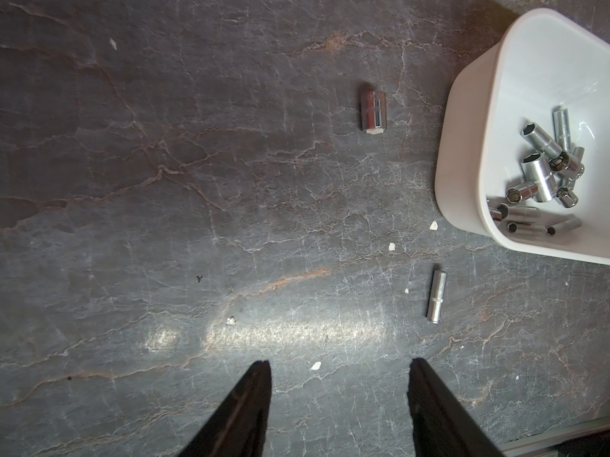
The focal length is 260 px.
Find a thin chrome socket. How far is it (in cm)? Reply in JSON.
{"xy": [439, 275], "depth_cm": 24.2}
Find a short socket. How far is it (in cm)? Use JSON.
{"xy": [536, 167], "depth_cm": 25.8}
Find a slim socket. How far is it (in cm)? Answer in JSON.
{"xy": [525, 214], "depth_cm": 26.1}
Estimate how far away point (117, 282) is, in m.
0.166
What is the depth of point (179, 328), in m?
0.180
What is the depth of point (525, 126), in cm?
26.9
